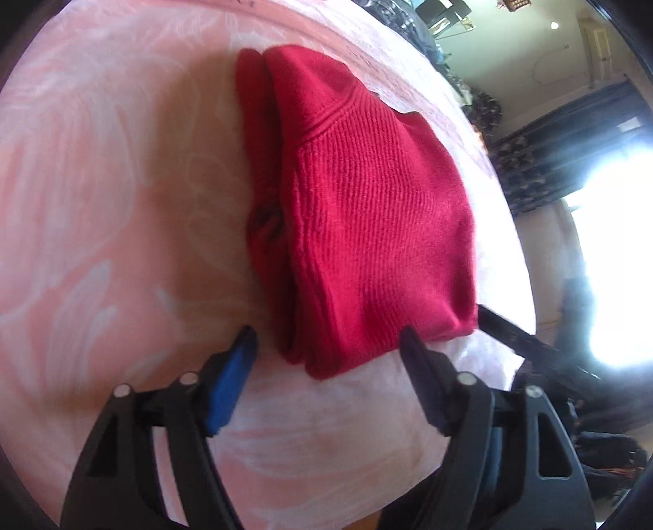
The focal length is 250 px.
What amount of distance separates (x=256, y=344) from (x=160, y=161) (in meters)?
0.110

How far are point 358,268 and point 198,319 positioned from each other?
0.082 meters

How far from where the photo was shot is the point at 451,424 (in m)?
0.063

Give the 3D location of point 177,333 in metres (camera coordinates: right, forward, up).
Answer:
(-0.069, 0.097, -0.030)

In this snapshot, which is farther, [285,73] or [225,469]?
[285,73]

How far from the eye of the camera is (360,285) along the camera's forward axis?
124 mm

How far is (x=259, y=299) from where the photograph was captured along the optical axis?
0.127 metres

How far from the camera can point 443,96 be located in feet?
2.145

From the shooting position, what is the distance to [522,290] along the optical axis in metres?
0.575

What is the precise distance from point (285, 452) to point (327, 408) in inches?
1.47

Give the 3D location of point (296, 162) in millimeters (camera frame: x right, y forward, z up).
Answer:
(-14, 109, 49)

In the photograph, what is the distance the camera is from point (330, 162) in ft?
0.386

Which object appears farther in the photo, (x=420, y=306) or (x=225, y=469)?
(x=420, y=306)

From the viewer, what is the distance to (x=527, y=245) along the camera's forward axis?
181.4cm

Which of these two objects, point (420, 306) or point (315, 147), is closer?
point (315, 147)

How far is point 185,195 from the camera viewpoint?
0.367ft

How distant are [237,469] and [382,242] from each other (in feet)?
0.477
